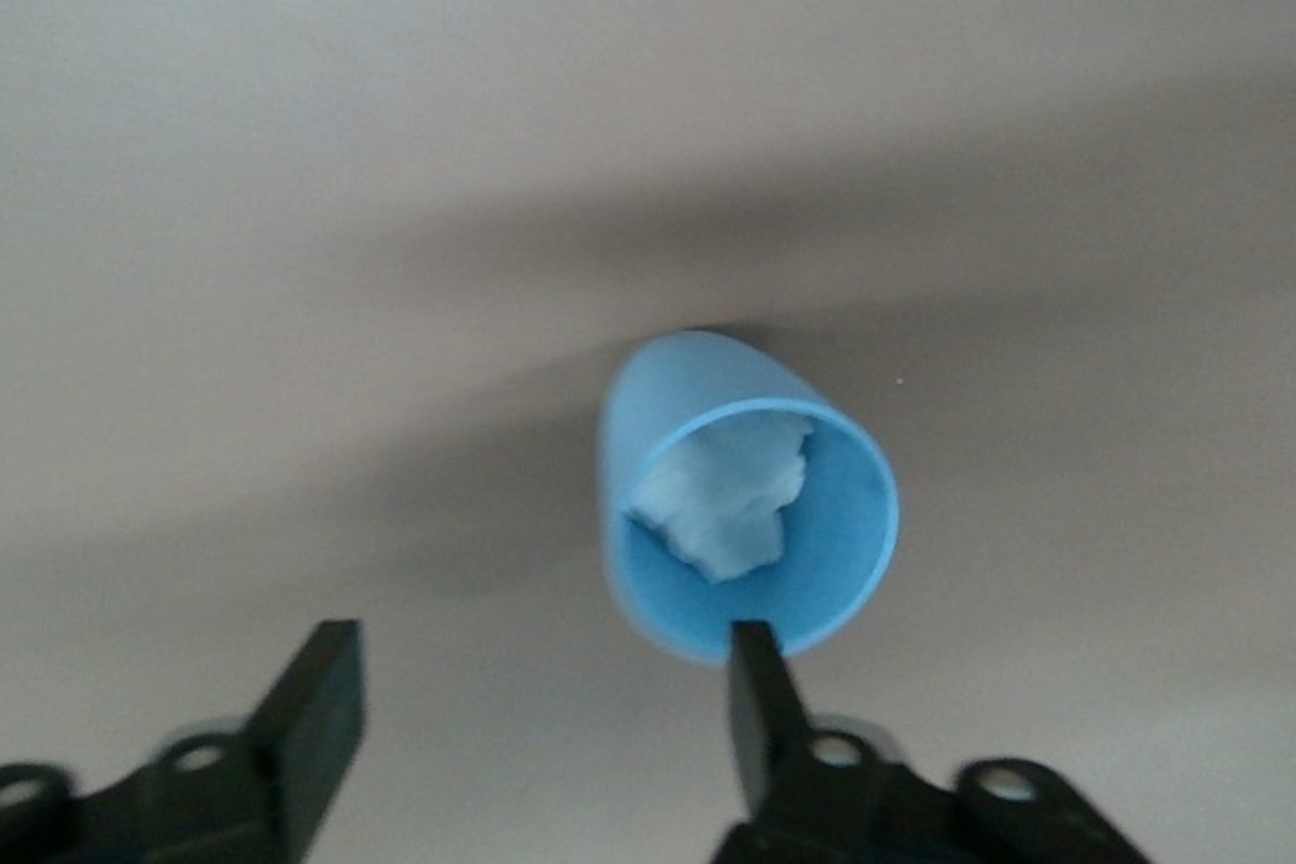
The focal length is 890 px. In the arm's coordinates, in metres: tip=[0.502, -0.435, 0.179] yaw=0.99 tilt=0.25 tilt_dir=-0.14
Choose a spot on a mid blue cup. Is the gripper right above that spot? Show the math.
Mid blue cup: pixel (692, 380)
Going straight down, the gripper lands at: (520, 346)
Gap right in the image ≈ 0.050 m
Gap up in the image ≈ 0.010 m, ignoring height (the point only appears below the landing spot because of the viewpoint)
Image right, in the arm's axes = (cos(yaw), sin(yaw)) = (cos(0.99), sin(0.99)) = (0.549, 0.836)
Image up, in the arm's axes = (-sin(yaw), cos(yaw)) = (-0.836, 0.549)
Move = gap right × image right + gap up × image up = 0.050 × (0.549, 0.836) + 0.010 × (-0.836, 0.549) = (0.019, 0.047) m
Target = tip + move = (0.502, -0.435) + (0.019, 0.047) = (0.521, -0.388) m
Distance to move = √(0.019² + 0.047²) = 0.051 m
Lined up (within 0.02 m)? 0.051 ≥ 0.02, so no
